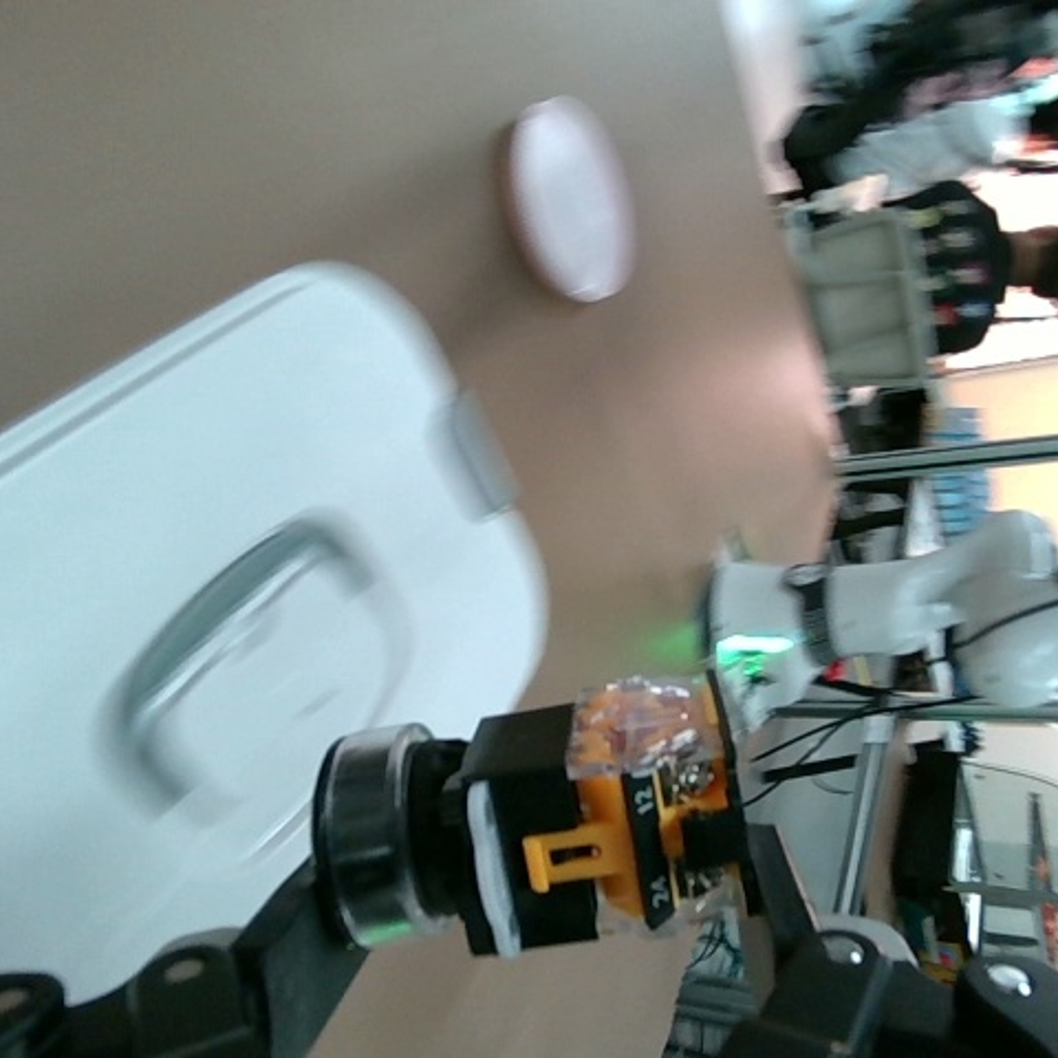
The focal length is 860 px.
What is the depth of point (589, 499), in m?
0.803
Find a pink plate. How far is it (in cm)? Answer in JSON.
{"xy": [567, 197], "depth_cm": 78.7}
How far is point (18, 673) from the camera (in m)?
0.254
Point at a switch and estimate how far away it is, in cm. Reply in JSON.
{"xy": [576, 847], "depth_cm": 13.1}
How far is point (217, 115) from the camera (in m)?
0.470
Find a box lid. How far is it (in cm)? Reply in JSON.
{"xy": [137, 684], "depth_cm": 28.4}
